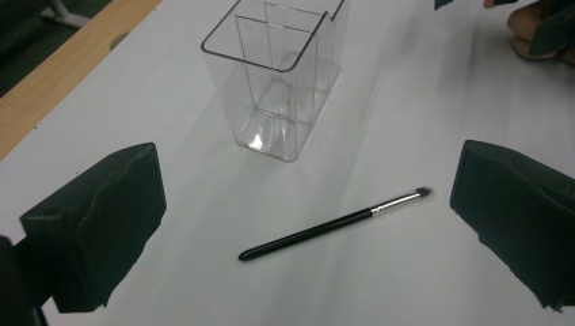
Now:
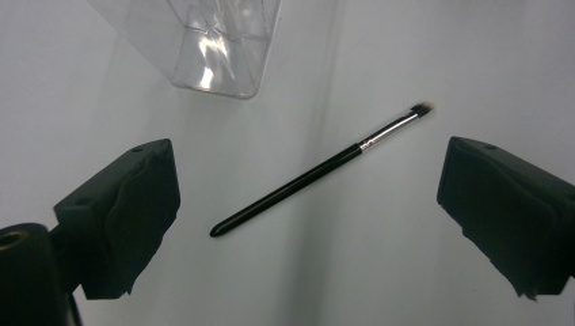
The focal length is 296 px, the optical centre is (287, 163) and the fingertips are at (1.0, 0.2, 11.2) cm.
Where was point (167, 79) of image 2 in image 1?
[234, 138]
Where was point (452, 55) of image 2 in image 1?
[450, 157]
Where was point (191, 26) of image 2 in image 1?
[259, 108]
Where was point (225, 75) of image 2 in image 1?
[276, 143]
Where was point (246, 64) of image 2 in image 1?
[294, 138]
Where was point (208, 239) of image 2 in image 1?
[235, 262]
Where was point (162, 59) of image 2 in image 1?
[235, 124]
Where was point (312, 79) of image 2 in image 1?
[340, 157]
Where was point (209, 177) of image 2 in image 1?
[247, 213]
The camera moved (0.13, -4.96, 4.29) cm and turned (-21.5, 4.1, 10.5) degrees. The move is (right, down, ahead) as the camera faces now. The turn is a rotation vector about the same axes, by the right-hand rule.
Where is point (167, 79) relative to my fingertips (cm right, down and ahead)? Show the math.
In image 1: (234, 138)
Lens distortion: small
Without the rotation = (234, 138) rotated by (21.5, -4.1, -10.5) degrees = (190, 30)
Parallax in y = 30 - 79 = -49 px
Pixels from centre = 30 - 163 = -133 px
Depth = (focal length * move down - pixels from centre * move ahead) / parallax = (296 * (-4.96) - (-133) * 4.29) / (-49) = (-1468.16 - (-570.57)) / (-49) = -897.59 / (-49) = 18.3 cm
Right of the camera = (x - centre x) * depth / focal length = (167 - 287) * 18.3 / 296 = -7.4 cm
Down from the camera = (y - centre y) * depth / focal length = (79 - 163) * 18.3 / 296 = -5.2 cm
From the fingertips = (right, down, depth) - fingertips = (-7.4, -5.2, 18.3) - (1.0, 0.2, 11.2) = (-8.4, -5.4, 7.1) cm
Between the fingers? no
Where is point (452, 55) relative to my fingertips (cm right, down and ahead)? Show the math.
In image 1: (450, 157)
Lens distortion: small
Without the rotation = (450, 157) rotated by (21.5, -4.1, -10.5) degrees = (423, 11)
Parallax in y = 11 - 55 = -44 px
Pixels from centre = 11 - 163 = -152 px
Depth = (focal length * move down - pixels from centre * move ahead) / parallax = (296 * (-4.96) - (-152) * 4.29) / (-44) = (-1468.16 - (-652.08)) / (-44) = -816.08 / (-44) = 18.5 cm
Right of the camera: about 10.4 cm
Down from the camera: about -6.9 cm
From the fingertips = (right, down, depth) - fingertips = (10.4, -6.9, 18.5) - (1.0, 0.2, 11.2) = (9.4, -7.1, 7.3) cm
Between the fingers? no
